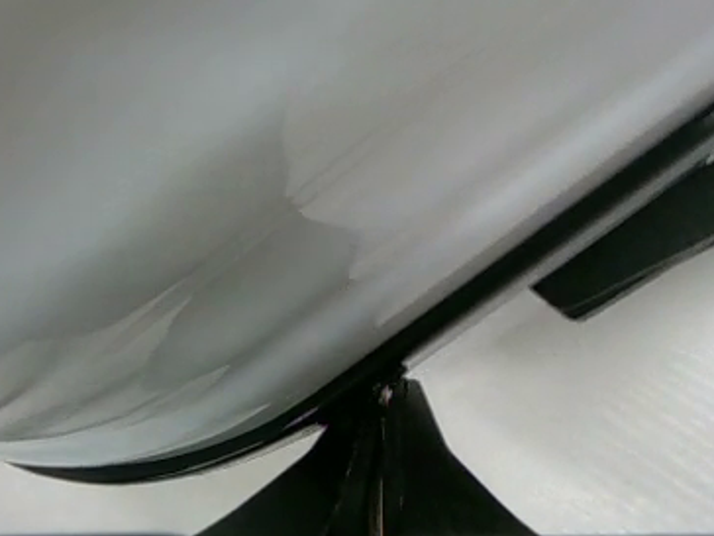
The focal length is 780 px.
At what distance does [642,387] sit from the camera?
0.748 ft

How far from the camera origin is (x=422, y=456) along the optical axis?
0.10 metres

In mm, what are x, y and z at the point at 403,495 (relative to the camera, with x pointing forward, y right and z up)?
(91, 5, -26)

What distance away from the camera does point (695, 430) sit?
22.1 cm

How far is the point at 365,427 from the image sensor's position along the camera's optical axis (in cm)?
11.9

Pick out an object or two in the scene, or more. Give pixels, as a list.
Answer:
- white shell (177, 112)

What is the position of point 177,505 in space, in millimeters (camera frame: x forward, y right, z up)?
(277, -62, -82)

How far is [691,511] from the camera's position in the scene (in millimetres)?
218

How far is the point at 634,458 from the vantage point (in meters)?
0.23

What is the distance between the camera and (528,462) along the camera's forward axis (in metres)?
0.24

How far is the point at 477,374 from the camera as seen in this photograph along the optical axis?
9.70 inches
